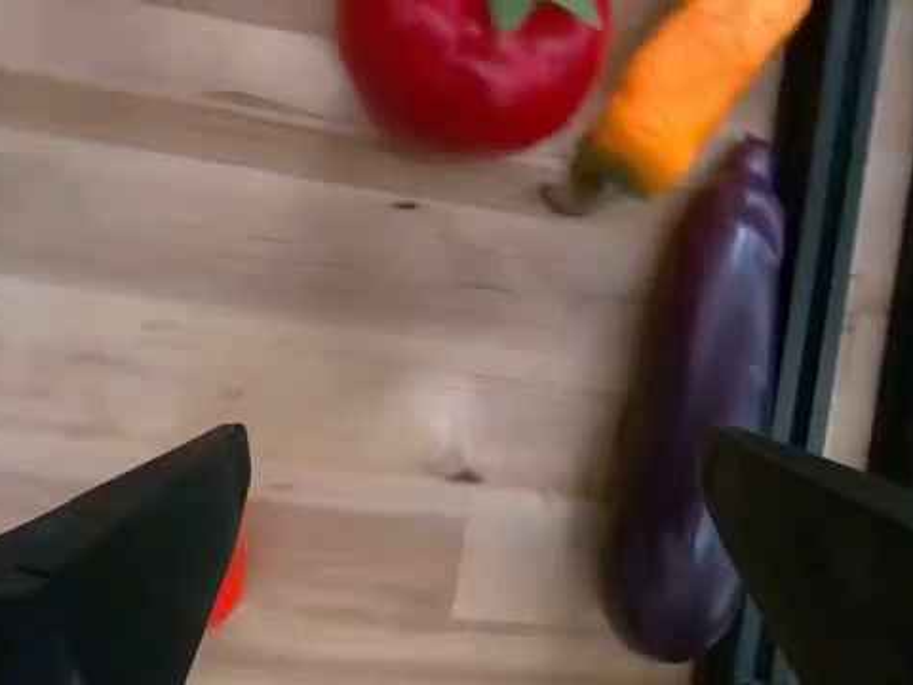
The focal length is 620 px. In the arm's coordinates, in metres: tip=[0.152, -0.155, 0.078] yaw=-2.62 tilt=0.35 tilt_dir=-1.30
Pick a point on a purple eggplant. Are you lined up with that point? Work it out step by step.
Purple eggplant: pixel (674, 592)
Spot straight below the gripper: (434, 394)
Offset right in the picture ≈ 0.068 m
Offset up in the picture ≈ -0.055 m
Picture right, in the arm's axes = (cos(yaw), sin(yaw)) = (cos(-2.62), sin(-2.62)) = (-0.867, -0.498)
Picture up, in the arm's axes = (-sin(yaw), cos(yaw)) = (0.498, -0.867)
Move = offset right × picture right + offset up × picture up = 0.068 × (-0.867, -0.498) + (-0.055) × (0.498, -0.867) = (-0.086, 0.014) m
New position = tip + move = (0.152, -0.155) + (-0.086, 0.014) = (0.066, -0.141) m
Distance to move = √((-0.086)² + 0.014²) = 0.087 m
Lined up (within 0.02 m)? 0.087 ≥ 0.02, so no
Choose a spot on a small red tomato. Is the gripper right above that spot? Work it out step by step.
Small red tomato: pixel (472, 84)
Spot straight below the gripper: (434, 394)
Offset right in the picture ≈ 0.003 m
Offset up in the picture ≈ 0.080 m
Picture right, in the arm's axes = (cos(yaw), sin(yaw)) = (cos(-2.62), sin(-2.62)) = (-0.867, -0.498)
Picture up, in the arm's axes = (-sin(yaw), cos(yaw)) = (0.498, -0.867)
Move = offset right × picture right + offset up × picture up = 0.003 × (-0.867, -0.498) + 0.080 × (0.498, -0.867) = (0.037, -0.071) m
New position = tip + move = (0.152, -0.155) + (0.037, -0.071) = (0.189, -0.226) m
Distance to move = √(0.037² + (-0.071)²) = 0.080 m
Lined up (within 0.02 m)? 0.080 ≥ 0.02, so no
